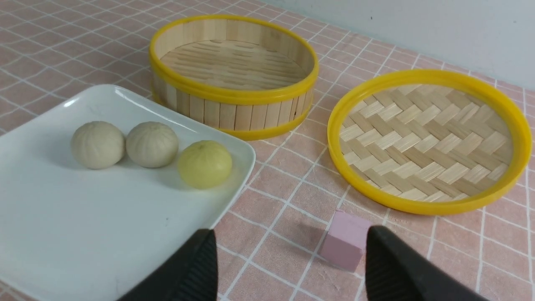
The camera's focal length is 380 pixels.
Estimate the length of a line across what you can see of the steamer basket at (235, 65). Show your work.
True size ≈ 21.3 cm
Opposite edges: (149, 50), (312, 97)
Size in pixels = √((312 − 149)² + (97 − 50)²) = 170 px
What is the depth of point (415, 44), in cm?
74.8
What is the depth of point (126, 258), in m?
0.320
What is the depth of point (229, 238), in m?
0.354
